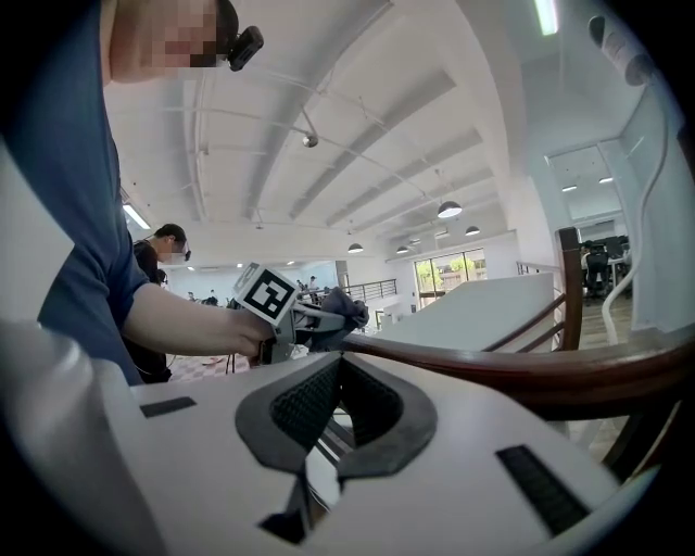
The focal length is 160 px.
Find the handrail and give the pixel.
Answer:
(521, 369)

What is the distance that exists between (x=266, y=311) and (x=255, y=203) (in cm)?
476.3

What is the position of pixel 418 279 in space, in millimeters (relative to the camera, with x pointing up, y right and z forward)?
(-204, 2947, 6433)

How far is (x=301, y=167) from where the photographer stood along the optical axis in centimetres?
321.8

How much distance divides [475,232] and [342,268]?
4.815 m

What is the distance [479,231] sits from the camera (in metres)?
4.504

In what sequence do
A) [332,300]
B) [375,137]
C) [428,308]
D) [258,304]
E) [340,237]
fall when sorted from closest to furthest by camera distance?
[258,304] < [332,300] < [428,308] < [375,137] < [340,237]

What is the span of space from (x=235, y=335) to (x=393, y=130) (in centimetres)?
365.8

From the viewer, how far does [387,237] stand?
21.892 ft

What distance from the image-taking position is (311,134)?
168.2cm

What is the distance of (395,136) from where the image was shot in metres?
2.535

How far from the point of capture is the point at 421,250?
20.135 feet

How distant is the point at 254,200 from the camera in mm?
3855

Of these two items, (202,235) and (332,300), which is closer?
(332,300)

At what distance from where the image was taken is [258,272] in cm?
21.5

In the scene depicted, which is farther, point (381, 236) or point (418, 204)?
point (381, 236)

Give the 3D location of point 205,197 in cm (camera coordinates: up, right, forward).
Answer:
(181.1, -328.9, 292.0)

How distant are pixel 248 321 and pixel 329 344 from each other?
159 mm
